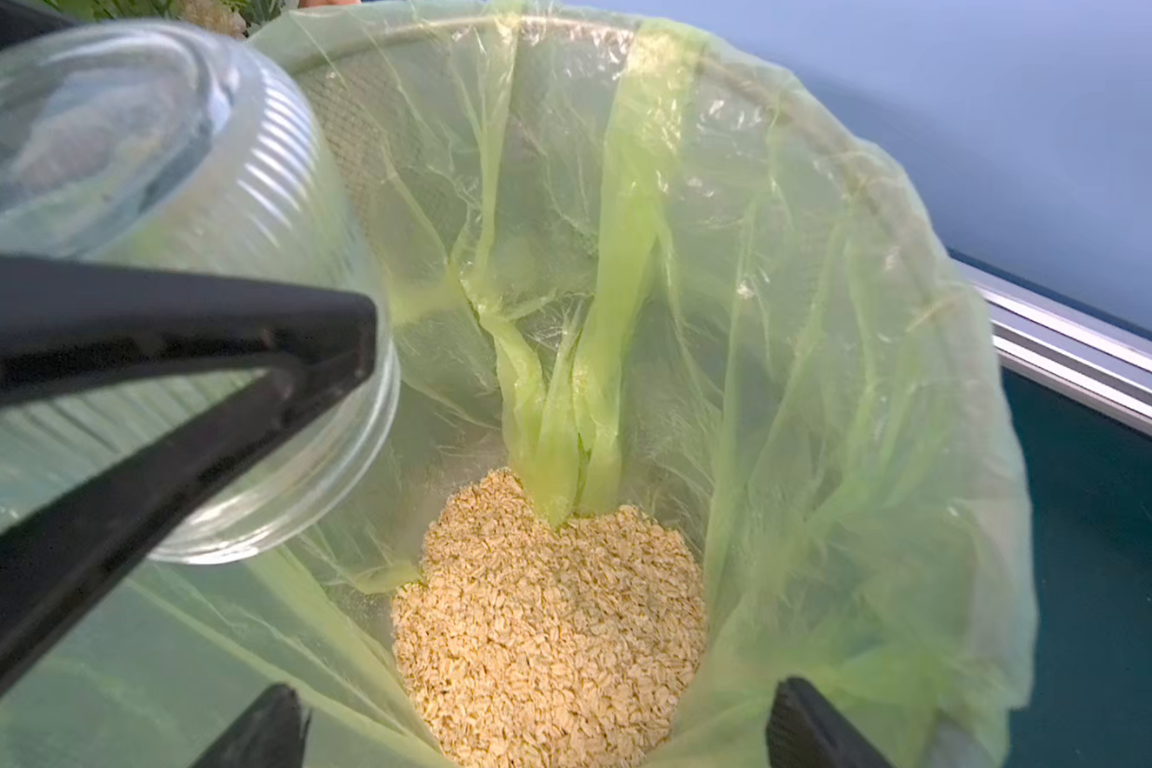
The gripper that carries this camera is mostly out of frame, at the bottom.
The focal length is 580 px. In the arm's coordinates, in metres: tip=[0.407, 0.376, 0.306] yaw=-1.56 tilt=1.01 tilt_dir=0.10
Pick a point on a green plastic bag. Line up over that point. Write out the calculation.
Green plastic bag: pixel (691, 326)
Where the gripper would land: (587, 753)
Gap right in the picture: about 0.054 m
Gap up in the picture: about 0.137 m
Picture right, in the arm's axes = (cos(yaw), sin(yaw)) = (cos(-1.56), sin(-1.56)) = (0.011, -1.000)
Picture up, in the arm's axes = (-sin(yaw), cos(yaw)) = (1.000, 0.011)
Move = gap right * picture right + gap up * picture up = 0.054 * (0.011, -1.000) + 0.137 * (1.000, 0.011) = (0.138, -0.052) m
New position = tip + move = (0.407, 0.376) + (0.138, -0.052) = (0.545, 0.324) m
Distance to move = sqrt(0.138^2 + (-0.052)^2) = 0.147 m
Lined up already (within 0.02 m)? 0.147 >= 0.02, so no
